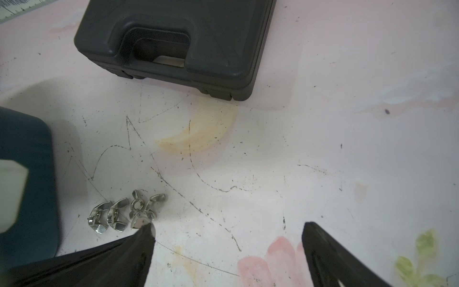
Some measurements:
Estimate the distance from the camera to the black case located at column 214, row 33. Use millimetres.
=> 163 millimetres
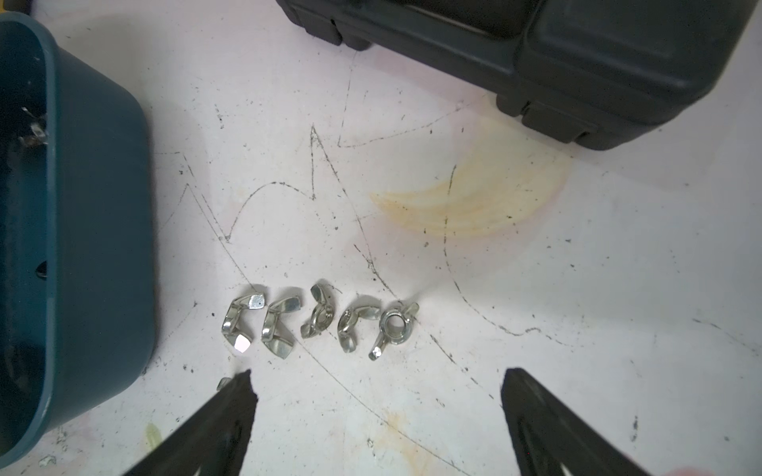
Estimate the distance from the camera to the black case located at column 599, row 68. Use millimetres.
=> 106 millimetres
